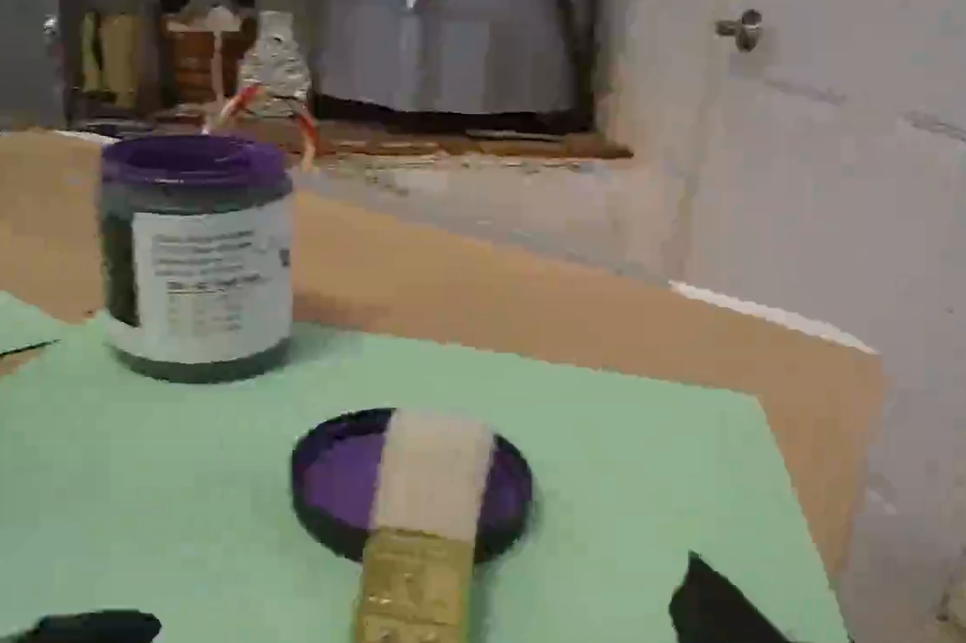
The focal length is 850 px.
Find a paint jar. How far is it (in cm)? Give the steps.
Location: (196, 208)
Edges: (102, 257), (290, 257)
Apparent size = 290 - 102 = 188 px
Real size ≈ 6.7 cm
Depth = focal length * real size / apparent size = 850 * 6.7 / 188 = 30.3 cm
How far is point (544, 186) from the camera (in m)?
1.730
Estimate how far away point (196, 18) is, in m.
1.731
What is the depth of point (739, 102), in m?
1.480
